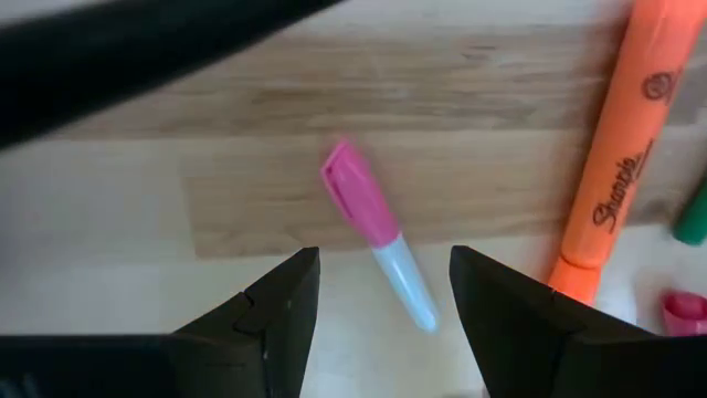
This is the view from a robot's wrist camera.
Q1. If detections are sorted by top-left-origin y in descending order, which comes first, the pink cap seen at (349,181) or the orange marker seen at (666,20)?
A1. The pink cap.

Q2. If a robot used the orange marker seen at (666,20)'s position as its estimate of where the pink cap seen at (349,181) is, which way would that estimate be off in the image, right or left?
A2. Right.

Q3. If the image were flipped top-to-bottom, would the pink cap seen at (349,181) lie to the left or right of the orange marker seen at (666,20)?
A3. Left.

